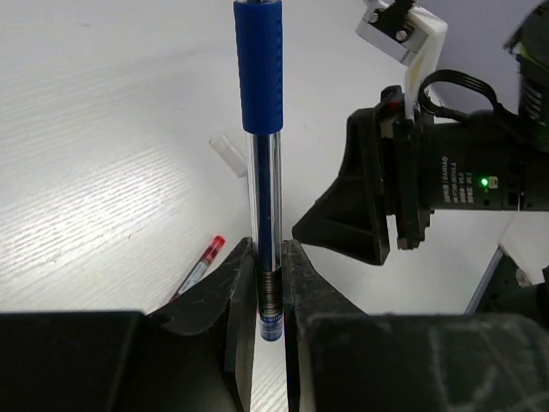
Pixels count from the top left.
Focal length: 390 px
the spot at pixel (234,269) or the spot at pixel (373,212) nearer to camera
spot at pixel (234,269)
Which object, the spot at pixel (516,239) or the spot at pixel (73,43), has more distance to the camera?
spot at pixel (516,239)
How far back from the lens is the spot at pixel (226,226) in centimeters? Leave out the unit.
33.0
The spot at pixel (223,8) from the spot at pixel (73,43), distance in centimeters? Leave out the unit.
18.3
Estimate depth: the spot at pixel (223,8). Give it in centimeters. Leave out the unit.
44.3
